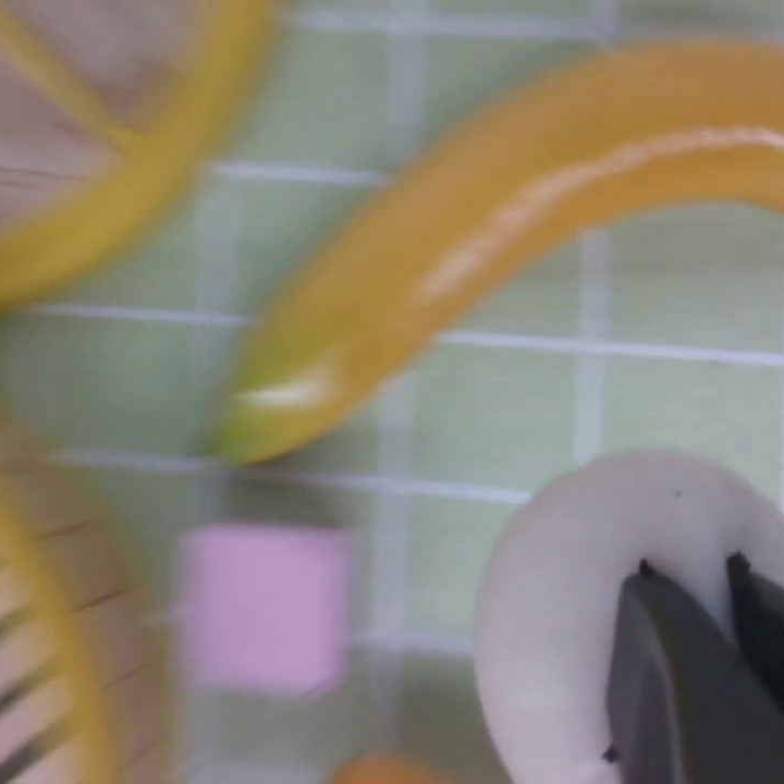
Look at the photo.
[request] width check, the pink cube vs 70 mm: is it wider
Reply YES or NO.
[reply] NO
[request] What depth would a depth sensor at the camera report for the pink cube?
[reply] 226 mm
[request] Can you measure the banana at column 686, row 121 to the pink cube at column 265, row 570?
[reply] 137 mm
